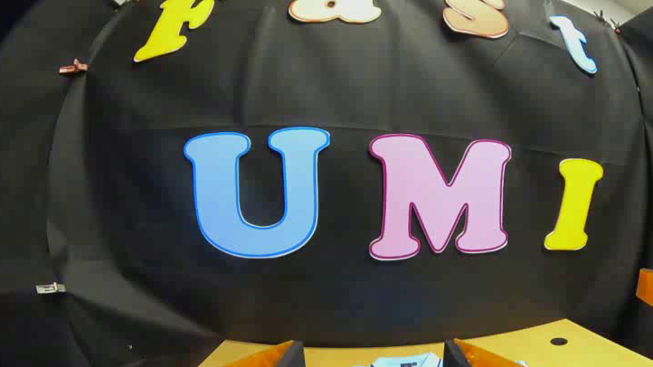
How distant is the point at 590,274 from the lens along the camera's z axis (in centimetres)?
56.8

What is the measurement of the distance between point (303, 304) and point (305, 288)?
0.05 meters

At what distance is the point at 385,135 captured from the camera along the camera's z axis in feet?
2.12

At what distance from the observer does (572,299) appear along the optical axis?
1.893ft

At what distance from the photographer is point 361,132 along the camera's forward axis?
0.65 metres

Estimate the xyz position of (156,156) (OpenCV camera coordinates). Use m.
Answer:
(-0.440, -0.089, 0.652)

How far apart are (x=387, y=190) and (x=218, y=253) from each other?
1.394 ft

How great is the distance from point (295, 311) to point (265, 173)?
0.38m

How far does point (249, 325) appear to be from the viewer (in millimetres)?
684

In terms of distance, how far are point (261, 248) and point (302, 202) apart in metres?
0.15

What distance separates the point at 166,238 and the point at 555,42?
1.31m

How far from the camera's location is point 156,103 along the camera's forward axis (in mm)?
667

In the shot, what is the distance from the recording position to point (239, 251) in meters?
0.63

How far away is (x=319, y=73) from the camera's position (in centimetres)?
67.0

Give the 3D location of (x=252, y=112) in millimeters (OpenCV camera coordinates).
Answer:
(-177, -189, 655)

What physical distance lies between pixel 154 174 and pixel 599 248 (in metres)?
1.27

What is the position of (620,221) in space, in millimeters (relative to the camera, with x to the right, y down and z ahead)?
(915, 105, 559)

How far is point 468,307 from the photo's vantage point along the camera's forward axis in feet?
2.03
